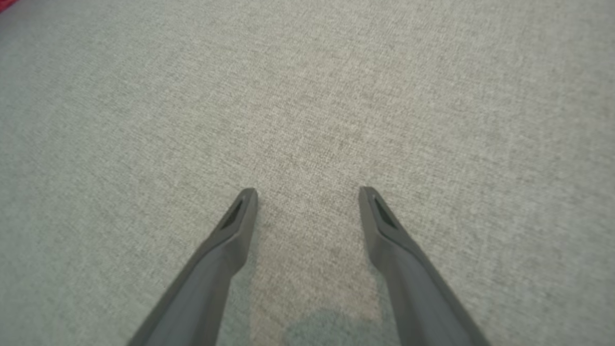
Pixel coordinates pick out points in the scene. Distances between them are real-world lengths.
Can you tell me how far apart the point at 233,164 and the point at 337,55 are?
0.260 ft

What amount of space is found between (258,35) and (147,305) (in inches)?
5.92

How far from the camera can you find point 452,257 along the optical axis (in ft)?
0.296

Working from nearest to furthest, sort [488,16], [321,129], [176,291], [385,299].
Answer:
[176,291] < [385,299] < [321,129] < [488,16]

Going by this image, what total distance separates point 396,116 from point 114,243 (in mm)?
141

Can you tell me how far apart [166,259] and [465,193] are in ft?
0.404

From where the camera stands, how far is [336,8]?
15.6cm

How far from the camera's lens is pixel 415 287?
0.219ft

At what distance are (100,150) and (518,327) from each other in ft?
0.648

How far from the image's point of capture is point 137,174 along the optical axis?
0.405 ft

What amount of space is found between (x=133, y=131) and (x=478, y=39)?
187 mm

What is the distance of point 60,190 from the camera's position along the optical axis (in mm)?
129

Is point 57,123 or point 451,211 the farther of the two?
point 57,123

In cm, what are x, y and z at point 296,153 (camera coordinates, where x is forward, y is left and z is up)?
(11.4, 0.5, 0.9)

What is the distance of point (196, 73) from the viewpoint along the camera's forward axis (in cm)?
14.5

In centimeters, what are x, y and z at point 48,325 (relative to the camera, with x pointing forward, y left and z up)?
(10.7, 12.0, -7.1)

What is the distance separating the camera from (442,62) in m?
0.127

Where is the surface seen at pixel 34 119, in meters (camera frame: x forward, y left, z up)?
(0.155, 0.180, 0.035)

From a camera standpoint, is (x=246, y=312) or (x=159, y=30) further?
(x=159, y=30)

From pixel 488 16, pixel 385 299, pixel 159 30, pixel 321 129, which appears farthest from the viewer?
pixel 159 30

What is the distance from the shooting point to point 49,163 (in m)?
0.138

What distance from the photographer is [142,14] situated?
18.2cm

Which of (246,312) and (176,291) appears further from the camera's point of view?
(246,312)
